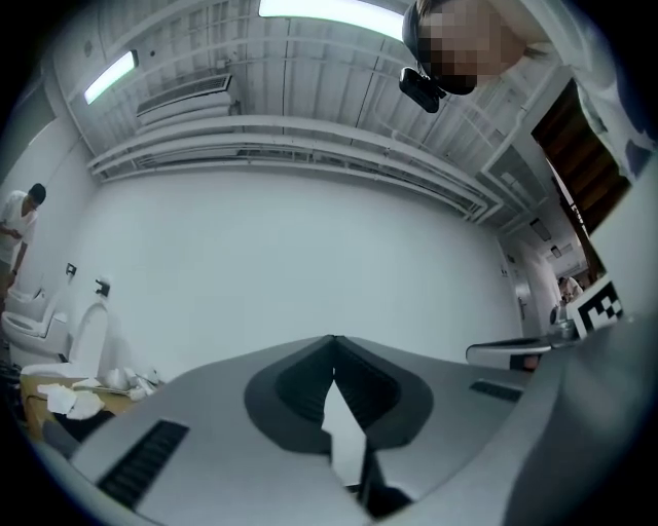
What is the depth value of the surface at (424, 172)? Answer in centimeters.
123.7 cm
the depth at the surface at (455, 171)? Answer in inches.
44.6 in
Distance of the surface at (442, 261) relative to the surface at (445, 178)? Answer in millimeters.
883 mm
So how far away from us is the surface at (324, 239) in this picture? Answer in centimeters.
109.9 cm
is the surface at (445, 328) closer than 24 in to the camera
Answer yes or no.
no
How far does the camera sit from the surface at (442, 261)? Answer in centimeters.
124.8 cm
